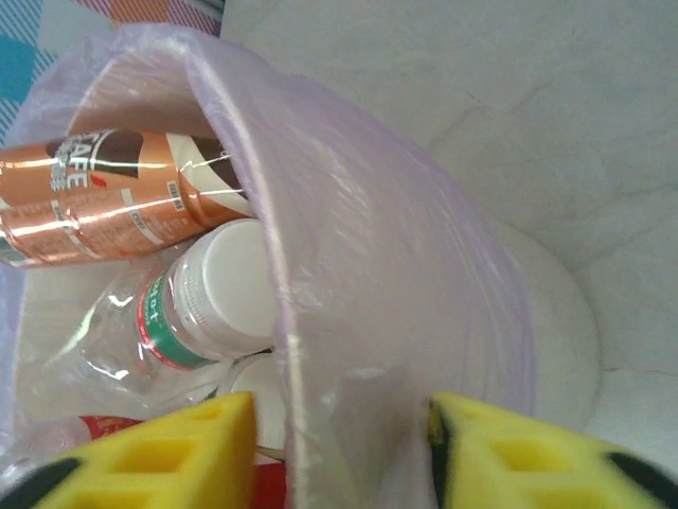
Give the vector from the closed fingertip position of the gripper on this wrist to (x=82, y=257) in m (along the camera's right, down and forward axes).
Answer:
(-0.106, -0.035, 0.079)

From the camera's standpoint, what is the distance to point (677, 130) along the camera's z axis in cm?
27.5

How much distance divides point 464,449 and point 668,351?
0.283 metres

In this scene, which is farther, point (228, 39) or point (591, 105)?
point (228, 39)

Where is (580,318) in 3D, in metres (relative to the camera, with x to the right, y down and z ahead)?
(0.175, 0.045, 0.294)

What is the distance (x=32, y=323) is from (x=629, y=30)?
1.391 ft

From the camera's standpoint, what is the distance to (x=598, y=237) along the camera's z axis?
30.1cm

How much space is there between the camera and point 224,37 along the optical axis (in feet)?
2.391

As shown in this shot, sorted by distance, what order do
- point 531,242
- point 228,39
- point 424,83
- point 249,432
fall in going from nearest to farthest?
point 249,432, point 531,242, point 424,83, point 228,39

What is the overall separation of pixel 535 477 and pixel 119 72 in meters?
0.196

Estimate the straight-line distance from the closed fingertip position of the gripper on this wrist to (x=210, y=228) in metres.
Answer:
0.093

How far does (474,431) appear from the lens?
7.1 cm

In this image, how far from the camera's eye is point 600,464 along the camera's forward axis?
0.198ft

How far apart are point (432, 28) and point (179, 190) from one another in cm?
37.4

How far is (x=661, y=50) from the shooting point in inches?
11.23

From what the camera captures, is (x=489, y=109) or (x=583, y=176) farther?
(x=489, y=109)

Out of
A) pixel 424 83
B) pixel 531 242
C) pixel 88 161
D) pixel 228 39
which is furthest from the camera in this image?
pixel 228 39

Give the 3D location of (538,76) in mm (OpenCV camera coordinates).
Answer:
(170, -148, 342)

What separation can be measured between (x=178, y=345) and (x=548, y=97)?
338mm

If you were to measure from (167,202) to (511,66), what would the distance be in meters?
0.331

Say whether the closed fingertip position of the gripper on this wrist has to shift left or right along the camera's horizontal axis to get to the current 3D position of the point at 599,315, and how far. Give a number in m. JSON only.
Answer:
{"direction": "right", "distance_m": 0.189}

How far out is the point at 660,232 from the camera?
276 millimetres

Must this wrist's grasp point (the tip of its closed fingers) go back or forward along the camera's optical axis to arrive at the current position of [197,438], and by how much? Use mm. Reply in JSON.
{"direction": "back", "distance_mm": 23}

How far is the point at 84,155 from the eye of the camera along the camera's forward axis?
0.518ft

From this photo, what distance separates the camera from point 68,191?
0.157 meters

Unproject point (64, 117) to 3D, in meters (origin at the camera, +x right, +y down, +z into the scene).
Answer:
(-0.125, -0.064, 0.191)
